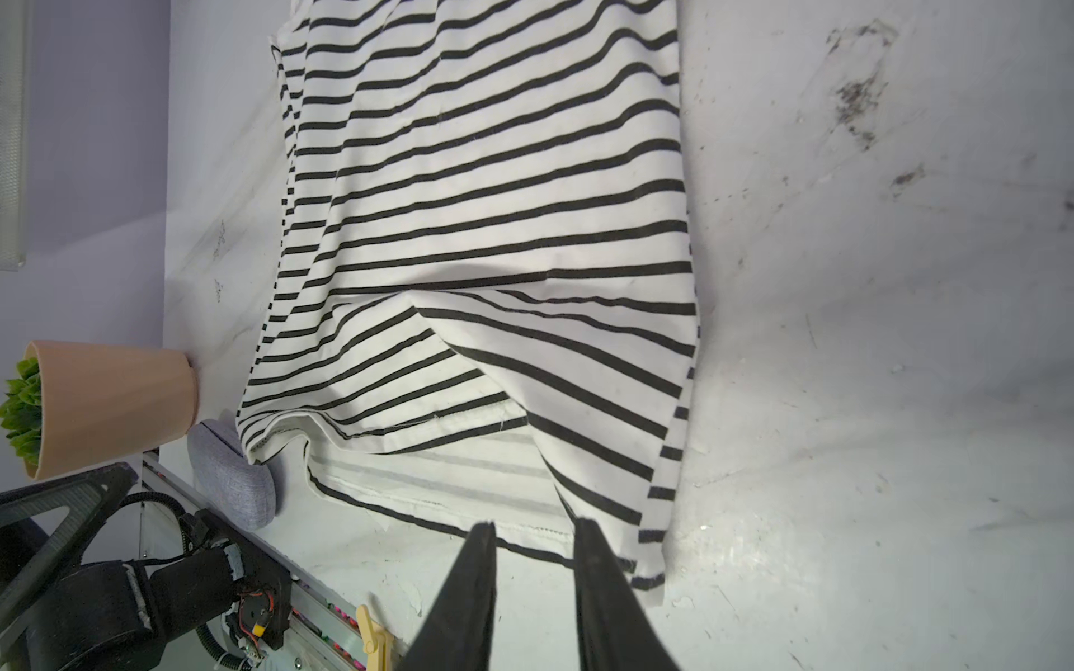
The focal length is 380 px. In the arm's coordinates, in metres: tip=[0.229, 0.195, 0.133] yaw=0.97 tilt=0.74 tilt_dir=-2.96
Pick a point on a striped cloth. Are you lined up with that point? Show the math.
Striped cloth: at (460, 152)
Going straight down, the gripper lands at: (631, 453)
Gap right in the picture ≈ -0.123 m
Gap up in the picture ≈ 0.165 m
Picture right, in the arm's axes = (cos(yaw), sin(yaw)) = (cos(0.97), sin(0.97)) = (0.565, 0.825)
Picture up, in the arm's axes = (-sin(yaw), cos(yaw)) = (-0.825, 0.565)
Move = gap right · picture right + gap up · picture up = -0.123 · (0.565, 0.825) + 0.165 · (-0.825, 0.565) = (-0.206, -0.008) m
New position = tip + move = (0.229, 0.195) + (-0.206, -0.008) = (0.023, 0.187) m
Distance to move = √((-0.206)² + (-0.008)²) = 0.206 m
Lined up (within 0.02 m)? 0.206 ≥ 0.02, so no
